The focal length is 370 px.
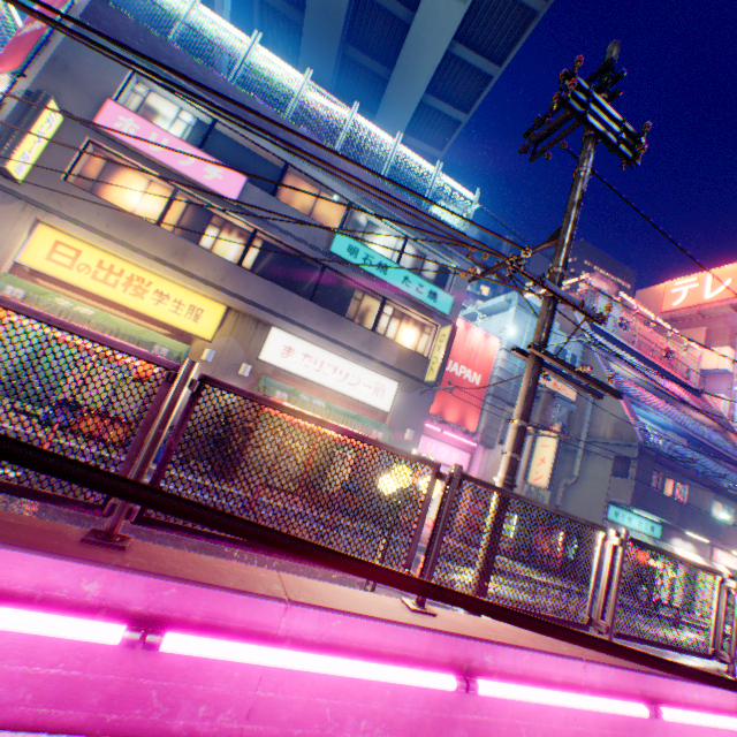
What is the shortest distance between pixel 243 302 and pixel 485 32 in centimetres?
1987

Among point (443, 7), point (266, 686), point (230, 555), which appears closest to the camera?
point (266, 686)

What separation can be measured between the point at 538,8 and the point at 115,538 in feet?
84.6

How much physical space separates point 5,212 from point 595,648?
1542cm

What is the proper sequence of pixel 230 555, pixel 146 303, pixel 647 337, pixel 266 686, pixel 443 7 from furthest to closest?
1. pixel 647 337
2. pixel 443 7
3. pixel 146 303
4. pixel 230 555
5. pixel 266 686

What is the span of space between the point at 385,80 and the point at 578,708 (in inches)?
1144

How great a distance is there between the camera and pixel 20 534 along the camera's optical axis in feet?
6.98

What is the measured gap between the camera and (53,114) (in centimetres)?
1069

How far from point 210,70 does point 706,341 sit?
4733 cm

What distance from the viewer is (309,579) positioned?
3.01 m

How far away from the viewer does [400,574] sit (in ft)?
2.97

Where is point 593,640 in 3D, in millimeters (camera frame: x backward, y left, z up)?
(-1122, -686, -829)

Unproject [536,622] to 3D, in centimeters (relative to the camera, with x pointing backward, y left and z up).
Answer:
(-104, -48, -72)

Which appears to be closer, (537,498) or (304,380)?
(304,380)

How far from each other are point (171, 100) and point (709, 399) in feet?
140

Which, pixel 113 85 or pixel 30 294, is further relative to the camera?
pixel 113 85

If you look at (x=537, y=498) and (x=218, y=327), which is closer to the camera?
(x=218, y=327)

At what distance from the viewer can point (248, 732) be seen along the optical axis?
7.73 feet

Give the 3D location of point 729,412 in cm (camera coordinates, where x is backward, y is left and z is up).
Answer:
(-3173, -3109, -382)

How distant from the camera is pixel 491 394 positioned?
18.3 m

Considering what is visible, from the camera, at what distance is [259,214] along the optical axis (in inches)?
523

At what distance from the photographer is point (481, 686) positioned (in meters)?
2.80

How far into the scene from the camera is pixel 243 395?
3.00m
